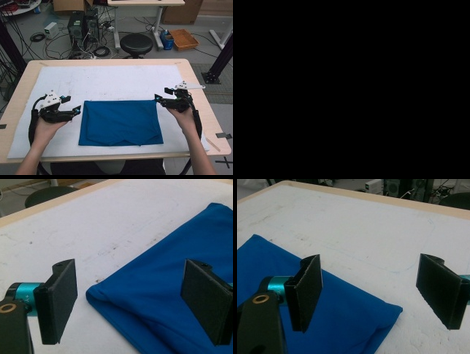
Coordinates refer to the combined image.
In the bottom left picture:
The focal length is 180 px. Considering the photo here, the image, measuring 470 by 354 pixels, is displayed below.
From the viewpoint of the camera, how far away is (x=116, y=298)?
22.3 centimetres

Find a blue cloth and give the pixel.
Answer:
(201, 258)

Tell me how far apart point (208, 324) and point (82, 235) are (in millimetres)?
281

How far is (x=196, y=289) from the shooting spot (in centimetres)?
9.4

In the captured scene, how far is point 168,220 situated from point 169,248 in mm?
96

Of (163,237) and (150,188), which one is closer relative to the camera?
(163,237)

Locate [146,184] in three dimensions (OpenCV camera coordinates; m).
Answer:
(0.085, -0.232, 0.505)

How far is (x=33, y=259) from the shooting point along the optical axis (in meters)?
0.284

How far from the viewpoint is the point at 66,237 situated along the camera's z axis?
0.327 metres

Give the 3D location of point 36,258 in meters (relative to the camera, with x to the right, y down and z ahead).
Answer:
(-0.130, -0.013, 0.285)

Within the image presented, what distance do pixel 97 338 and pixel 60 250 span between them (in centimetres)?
16.8

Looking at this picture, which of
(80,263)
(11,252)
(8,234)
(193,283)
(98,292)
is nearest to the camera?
(193,283)

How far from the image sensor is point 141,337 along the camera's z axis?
192 mm

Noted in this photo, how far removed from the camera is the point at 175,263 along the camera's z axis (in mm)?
271

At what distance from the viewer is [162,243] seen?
0.304 m

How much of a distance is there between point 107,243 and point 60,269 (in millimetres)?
225

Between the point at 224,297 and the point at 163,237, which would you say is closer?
the point at 224,297

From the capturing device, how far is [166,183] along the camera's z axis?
20.01 inches
